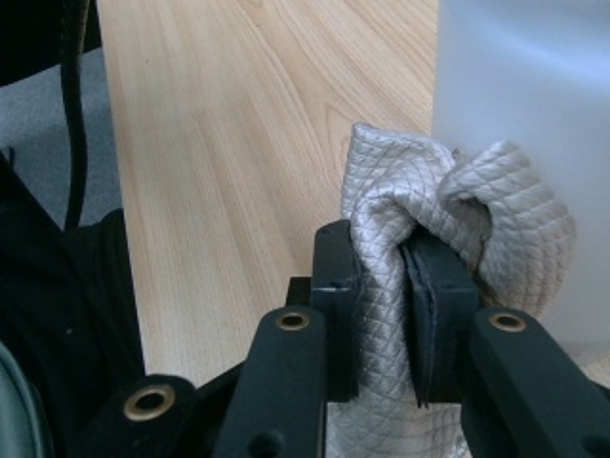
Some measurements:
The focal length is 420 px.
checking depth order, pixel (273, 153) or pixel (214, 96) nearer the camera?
pixel (273, 153)
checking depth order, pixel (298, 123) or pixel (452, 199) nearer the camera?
pixel (452, 199)
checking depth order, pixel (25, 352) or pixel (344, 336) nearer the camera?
pixel (344, 336)
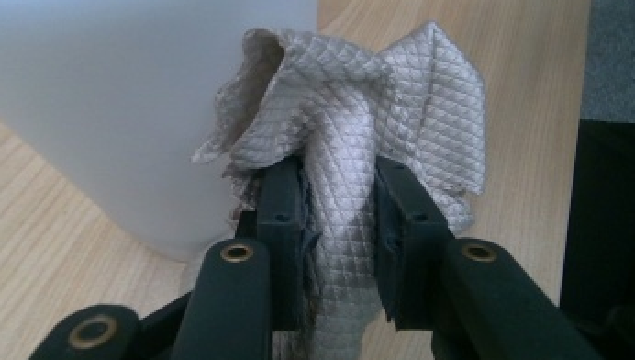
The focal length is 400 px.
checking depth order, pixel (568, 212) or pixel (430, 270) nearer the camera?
pixel (430, 270)
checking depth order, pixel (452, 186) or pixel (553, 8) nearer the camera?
pixel (452, 186)
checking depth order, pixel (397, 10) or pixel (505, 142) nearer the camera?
pixel (505, 142)
